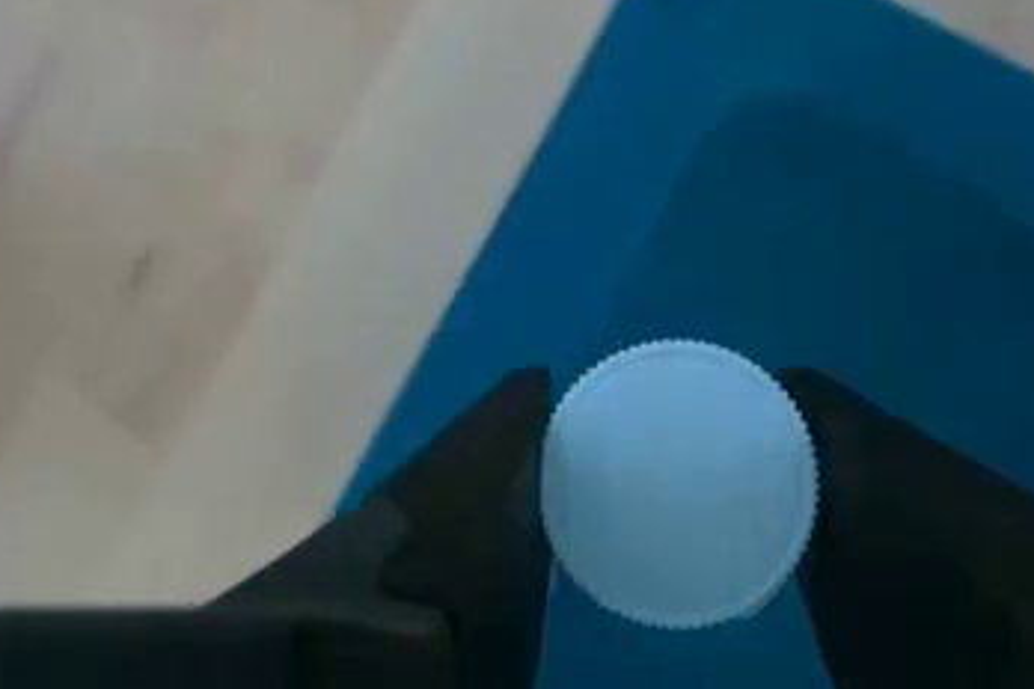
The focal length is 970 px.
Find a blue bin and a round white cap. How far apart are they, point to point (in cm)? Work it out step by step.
Blue bin: pixel (1017, 298), depth ≈ 19.7 cm
Round white cap: pixel (675, 482), depth ≈ 8.8 cm
Difference in the image plane ≈ 8.2 cm
Depth difference = 19.7 - 8.8 = 10.9 cm
Distance = sqrt(difference in the image plane^2 + depth difference^2) = sqrt(8.2^2 + 10.9^2) = 13.6 cm
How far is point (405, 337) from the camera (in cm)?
23.3
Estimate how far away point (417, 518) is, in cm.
7.0
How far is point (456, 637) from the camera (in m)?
0.060
